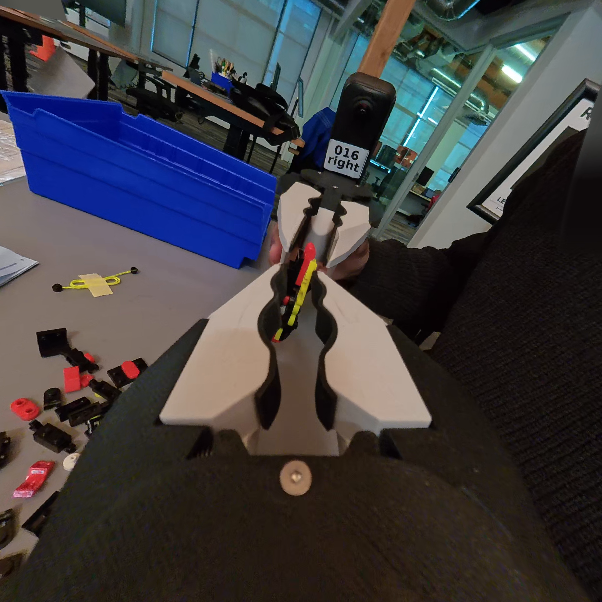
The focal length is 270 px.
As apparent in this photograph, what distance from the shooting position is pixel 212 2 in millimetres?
4792

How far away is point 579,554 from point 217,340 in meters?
0.230

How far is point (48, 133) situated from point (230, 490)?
405 millimetres

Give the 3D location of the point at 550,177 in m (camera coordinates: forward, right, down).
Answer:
(0.256, 0.241, -0.119)

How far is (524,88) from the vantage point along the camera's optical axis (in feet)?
7.433

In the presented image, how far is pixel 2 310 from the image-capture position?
0.202 metres

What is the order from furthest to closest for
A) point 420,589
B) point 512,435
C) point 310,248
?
1. point 512,435
2. point 310,248
3. point 420,589

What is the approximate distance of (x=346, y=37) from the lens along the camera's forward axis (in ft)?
15.099

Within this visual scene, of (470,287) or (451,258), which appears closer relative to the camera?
(470,287)

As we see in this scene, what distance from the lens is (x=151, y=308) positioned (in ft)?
0.865

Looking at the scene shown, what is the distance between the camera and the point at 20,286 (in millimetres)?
223

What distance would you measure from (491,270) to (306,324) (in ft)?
0.695

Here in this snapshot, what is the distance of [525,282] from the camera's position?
0.234 meters

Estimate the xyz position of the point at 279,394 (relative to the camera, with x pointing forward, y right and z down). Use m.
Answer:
(0.210, -0.017, 0.073)

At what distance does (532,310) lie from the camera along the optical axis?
0.219 m

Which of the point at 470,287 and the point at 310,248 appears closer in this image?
the point at 310,248

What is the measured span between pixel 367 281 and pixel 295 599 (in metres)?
0.339

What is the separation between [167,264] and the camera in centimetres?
32.6

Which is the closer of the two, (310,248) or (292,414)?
(310,248)

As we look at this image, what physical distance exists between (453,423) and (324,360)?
3.5 centimetres

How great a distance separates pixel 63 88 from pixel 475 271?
332.9cm

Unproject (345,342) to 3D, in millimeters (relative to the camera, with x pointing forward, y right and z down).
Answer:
(87, 14, 13)

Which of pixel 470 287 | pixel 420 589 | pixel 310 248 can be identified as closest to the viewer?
pixel 420 589
